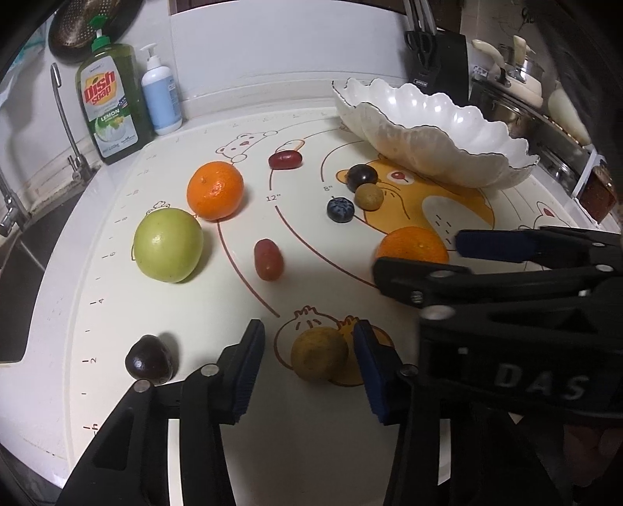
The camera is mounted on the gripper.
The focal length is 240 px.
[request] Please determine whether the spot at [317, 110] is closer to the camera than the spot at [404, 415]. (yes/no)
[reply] no
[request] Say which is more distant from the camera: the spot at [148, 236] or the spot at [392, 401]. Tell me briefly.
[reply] It's the spot at [148, 236].
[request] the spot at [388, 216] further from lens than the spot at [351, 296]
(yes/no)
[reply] yes
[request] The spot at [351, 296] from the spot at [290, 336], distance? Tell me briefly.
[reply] It comes to 4.4 cm.
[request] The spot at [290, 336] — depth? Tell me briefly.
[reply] The depth is 12.9 cm.
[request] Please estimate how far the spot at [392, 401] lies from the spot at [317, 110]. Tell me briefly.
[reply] roughly 44.0 cm
